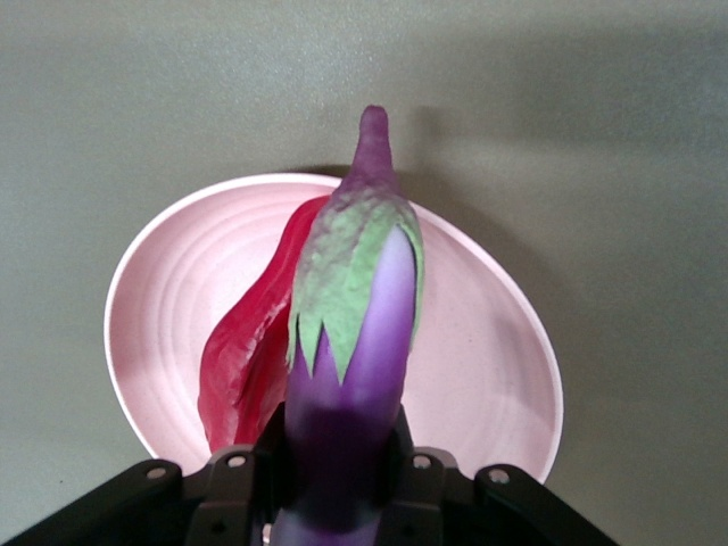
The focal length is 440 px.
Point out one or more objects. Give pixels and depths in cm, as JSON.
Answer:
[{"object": "chili pepper", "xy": [245, 364], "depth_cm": 14.6}, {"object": "pink plate", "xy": [489, 377], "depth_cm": 18.4}, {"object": "eggplant", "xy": [358, 342], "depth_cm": 10.5}]

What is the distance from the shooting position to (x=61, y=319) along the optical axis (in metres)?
0.236

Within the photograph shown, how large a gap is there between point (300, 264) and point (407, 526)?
65mm

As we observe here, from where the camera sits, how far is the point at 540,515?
0.095 metres

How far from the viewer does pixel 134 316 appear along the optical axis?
19.7 cm

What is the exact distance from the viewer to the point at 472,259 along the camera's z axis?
15.3cm

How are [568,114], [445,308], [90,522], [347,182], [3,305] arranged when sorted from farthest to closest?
[3,305], [445,308], [568,114], [347,182], [90,522]

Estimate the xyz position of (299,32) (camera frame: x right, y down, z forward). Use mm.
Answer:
(-24, -87, 154)

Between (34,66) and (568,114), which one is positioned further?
(34,66)

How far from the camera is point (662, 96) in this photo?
13.9cm

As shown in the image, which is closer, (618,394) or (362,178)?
(362,178)

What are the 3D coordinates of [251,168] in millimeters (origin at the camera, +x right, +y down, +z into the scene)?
(-47, -44, 178)

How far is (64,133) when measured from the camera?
190 millimetres

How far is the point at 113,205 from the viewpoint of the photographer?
0.200 m

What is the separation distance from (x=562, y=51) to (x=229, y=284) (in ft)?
0.510

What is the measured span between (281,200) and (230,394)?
0.072m

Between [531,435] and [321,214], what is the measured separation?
5.11 inches

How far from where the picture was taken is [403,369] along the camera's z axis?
114 mm
